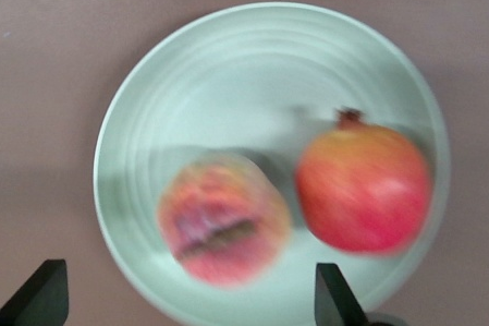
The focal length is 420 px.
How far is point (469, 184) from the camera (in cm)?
30.2
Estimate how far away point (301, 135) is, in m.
0.29
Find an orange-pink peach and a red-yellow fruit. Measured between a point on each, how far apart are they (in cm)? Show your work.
Orange-pink peach: at (224, 219), depth ≈ 22.7 cm
Red-yellow fruit: at (363, 186), depth ≈ 22.4 cm
Offset across the image ≈ 7.6 cm
Depth offset = 22.7 - 22.4 = 0.3 cm
Total distance = sqrt(offset across the image^2 + depth offset^2) = sqrt(7.6^2 + 0.3^2) = 7.6 cm
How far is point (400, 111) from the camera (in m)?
0.28
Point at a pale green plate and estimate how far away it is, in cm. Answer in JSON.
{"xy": [198, 94], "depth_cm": 27.6}
